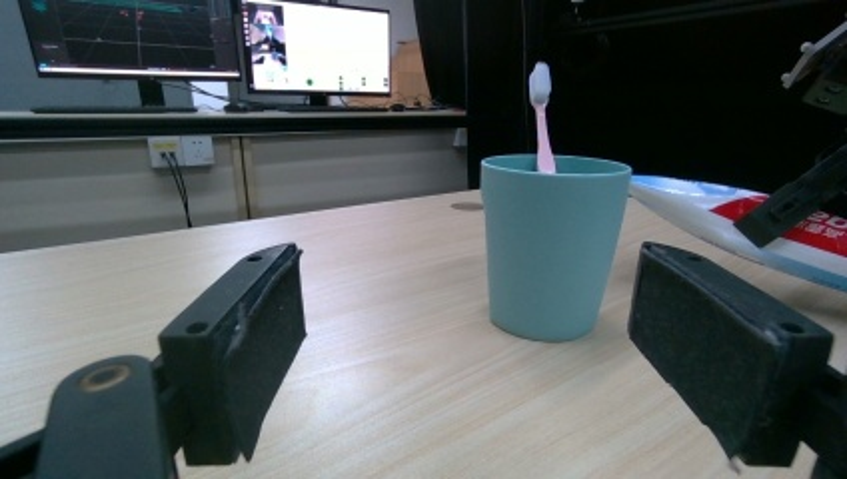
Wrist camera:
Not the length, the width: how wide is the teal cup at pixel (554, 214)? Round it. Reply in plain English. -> 0.07 metres or so.
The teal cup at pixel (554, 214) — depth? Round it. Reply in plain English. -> 0.23 metres, roughly.
